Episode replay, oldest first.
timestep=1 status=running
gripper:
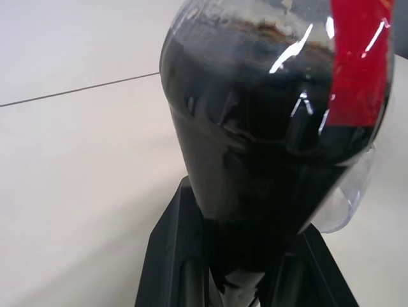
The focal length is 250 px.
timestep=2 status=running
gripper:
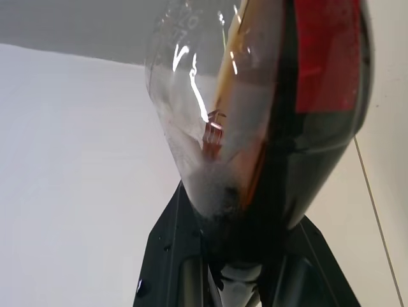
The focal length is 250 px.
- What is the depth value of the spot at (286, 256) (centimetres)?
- 6.5 centimetres
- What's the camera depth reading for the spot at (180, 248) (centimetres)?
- 6.1 centimetres
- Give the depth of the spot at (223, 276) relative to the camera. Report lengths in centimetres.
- 6.9 centimetres
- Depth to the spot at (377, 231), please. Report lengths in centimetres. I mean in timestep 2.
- 29.8 centimetres
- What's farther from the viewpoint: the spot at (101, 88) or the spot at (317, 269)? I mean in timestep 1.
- The spot at (101, 88)
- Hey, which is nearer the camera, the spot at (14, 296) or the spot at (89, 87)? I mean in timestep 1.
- The spot at (14, 296)
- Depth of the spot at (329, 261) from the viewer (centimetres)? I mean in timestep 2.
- 6.5 centimetres
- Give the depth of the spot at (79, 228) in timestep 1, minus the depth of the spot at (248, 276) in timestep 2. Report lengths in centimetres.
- 8.5 centimetres
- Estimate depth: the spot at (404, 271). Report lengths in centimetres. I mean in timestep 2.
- 26.9 centimetres
